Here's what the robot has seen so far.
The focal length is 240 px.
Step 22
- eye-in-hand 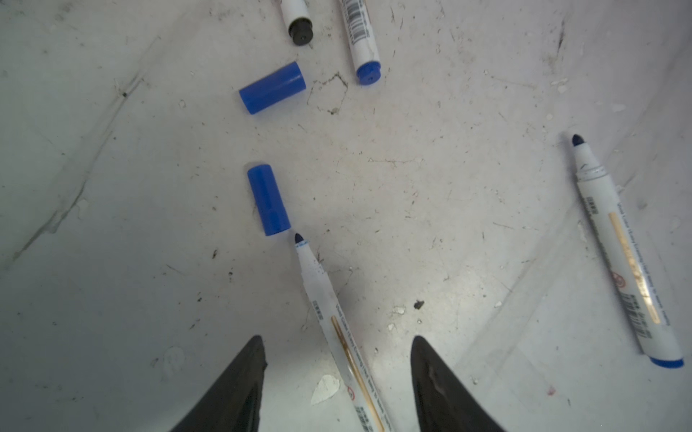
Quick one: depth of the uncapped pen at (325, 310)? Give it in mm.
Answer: approximately 123 millimeters
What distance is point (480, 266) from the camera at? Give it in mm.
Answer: approximately 139 millimeters
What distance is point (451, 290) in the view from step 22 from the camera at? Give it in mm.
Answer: approximately 138 millimeters
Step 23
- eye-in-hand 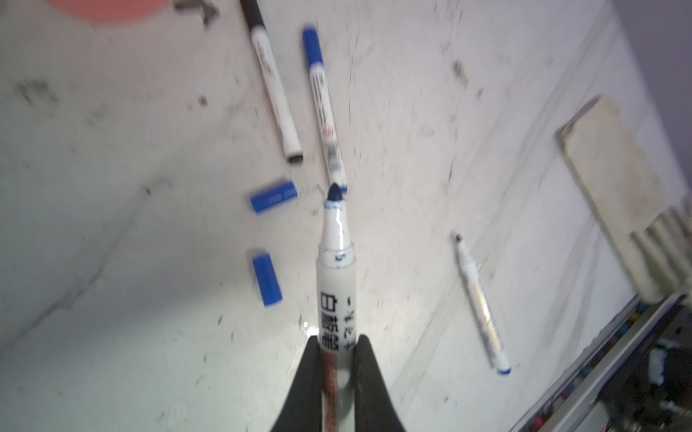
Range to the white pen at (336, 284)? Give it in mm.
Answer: approximately 79 millimeters
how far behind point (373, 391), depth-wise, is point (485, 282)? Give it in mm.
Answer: approximately 177 millimeters
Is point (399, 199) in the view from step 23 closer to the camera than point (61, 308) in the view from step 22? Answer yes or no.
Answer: no
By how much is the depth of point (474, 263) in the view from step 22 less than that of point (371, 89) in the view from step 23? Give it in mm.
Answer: 92 millimeters
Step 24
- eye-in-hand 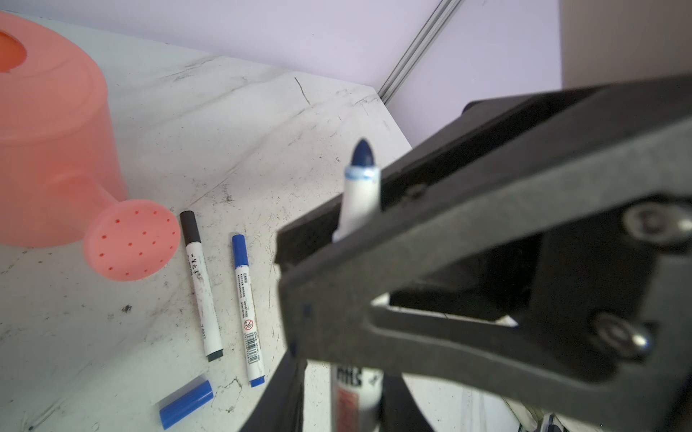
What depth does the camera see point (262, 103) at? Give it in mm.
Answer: approximately 410 millimeters
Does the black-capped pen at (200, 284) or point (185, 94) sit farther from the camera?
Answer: point (185, 94)
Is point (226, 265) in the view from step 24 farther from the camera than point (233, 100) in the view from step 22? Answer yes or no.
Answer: yes
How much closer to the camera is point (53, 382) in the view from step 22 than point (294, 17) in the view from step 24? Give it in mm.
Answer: 298 millimeters
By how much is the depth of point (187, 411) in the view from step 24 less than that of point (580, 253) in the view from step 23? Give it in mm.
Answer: 102 millimeters
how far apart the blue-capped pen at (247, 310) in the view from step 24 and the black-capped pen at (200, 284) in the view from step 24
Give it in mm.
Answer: approximately 49 millimeters
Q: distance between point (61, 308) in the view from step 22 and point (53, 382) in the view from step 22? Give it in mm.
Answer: approximately 37 millimeters
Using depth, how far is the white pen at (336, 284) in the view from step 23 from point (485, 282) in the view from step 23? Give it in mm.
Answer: approximately 226 millimeters
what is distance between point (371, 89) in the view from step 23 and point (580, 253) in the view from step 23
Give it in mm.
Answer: approximately 305 millimeters
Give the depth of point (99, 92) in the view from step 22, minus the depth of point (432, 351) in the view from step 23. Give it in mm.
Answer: -80 millimeters
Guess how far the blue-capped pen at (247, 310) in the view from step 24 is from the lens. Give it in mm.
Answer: approximately 237 millimeters
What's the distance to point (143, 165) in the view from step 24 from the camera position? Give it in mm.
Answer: approximately 263 millimeters
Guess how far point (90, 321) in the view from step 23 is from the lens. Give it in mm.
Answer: approximately 153 millimeters
